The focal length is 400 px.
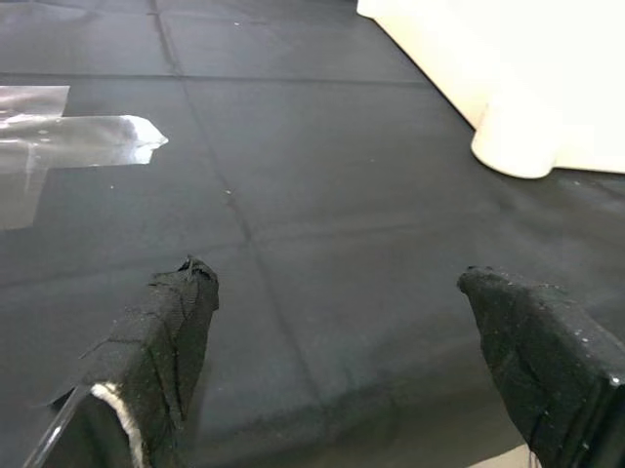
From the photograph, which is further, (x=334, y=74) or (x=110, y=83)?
(x=334, y=74)

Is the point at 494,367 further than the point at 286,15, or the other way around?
the point at 286,15

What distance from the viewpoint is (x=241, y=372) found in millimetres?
146

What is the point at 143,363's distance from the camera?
0.063 m

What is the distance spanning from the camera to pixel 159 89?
0.288m

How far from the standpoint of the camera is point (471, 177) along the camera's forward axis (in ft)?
0.898

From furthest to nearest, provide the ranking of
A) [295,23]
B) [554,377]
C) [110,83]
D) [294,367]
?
[295,23] > [110,83] > [294,367] > [554,377]

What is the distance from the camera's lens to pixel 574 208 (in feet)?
0.881

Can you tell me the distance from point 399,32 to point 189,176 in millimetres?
342

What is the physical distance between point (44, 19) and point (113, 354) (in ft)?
1.332

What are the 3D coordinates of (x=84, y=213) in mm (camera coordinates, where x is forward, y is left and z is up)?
(187, 110, 9)

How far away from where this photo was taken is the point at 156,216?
0.631 ft

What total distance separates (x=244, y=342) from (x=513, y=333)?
4.07 inches

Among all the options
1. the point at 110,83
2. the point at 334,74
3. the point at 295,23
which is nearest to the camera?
the point at 110,83

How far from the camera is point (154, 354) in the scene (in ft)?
0.216

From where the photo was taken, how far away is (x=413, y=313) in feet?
0.583

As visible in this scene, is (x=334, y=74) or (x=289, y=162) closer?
(x=289, y=162)

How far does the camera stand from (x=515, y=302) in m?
0.081

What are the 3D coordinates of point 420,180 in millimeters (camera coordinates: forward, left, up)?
(259, -69, 34)

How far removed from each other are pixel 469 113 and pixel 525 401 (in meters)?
0.304

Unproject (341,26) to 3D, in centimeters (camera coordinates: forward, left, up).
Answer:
(48.4, -3.2, 25.3)

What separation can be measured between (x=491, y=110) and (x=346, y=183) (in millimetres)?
125

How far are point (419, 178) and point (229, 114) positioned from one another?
13.9 centimetres
